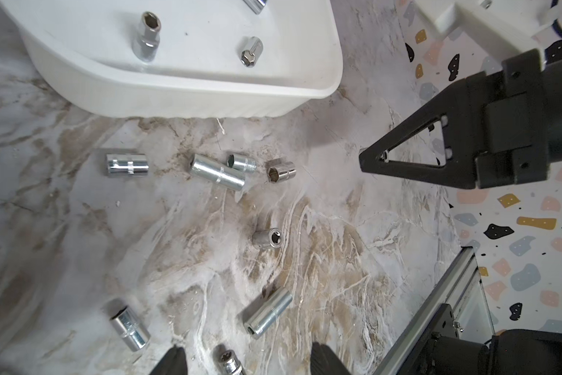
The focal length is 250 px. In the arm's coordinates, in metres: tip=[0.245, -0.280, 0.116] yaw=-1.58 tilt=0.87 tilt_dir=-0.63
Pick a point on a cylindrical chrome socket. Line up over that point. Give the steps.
Cylindrical chrome socket: pixel (280, 300)
Going straight down, the gripper lands at: (168, 319)
Gap right in the image ≈ 0.093 m
Gap up in the image ≈ 0.008 m
Image right, in the arm's axes = (cos(yaw), sin(yaw)) = (cos(-1.58), sin(-1.58)) = (-0.009, -1.000)
Image up, in the arm's axes = (-sin(yaw), cos(yaw)) = (1.000, -0.009)
Move = gap right * image right + gap up * image up = 0.093 * (-0.009, -1.000) + 0.008 * (1.000, -0.009) = (0.007, -0.093) m
Target = tip + move = (0.245, -0.280) + (0.007, -0.093) = (0.252, -0.373) m
Distance to move = sqrt(0.007^2 + (-0.093)^2) = 0.093 m
Lined up to begin with (within 0.02 m)? 0.093 >= 0.02, so no
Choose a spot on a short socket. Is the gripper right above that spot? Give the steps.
Short socket: pixel (252, 49)
Going straight down, the gripper lands at: (168, 319)
Gap right in the image ≈ 0.058 m
Gap up in the image ≈ 0.229 m
Image right, in the arm's axes = (cos(yaw), sin(yaw)) = (cos(-1.58), sin(-1.58)) = (-0.009, -1.000)
Image up, in the arm's axes = (-sin(yaw), cos(yaw)) = (1.000, -0.009)
Move = gap right * image right + gap up * image up = 0.058 * (-0.009, -1.000) + 0.229 * (1.000, -0.009) = (0.228, -0.060) m
Target = tip + move = (0.245, -0.280) + (0.228, -0.060) = (0.473, -0.340) m
Distance to move = sqrt(0.228^2 + (-0.060)^2) = 0.236 m
Lined up (within 0.02 m)? 0.236 >= 0.02, so no
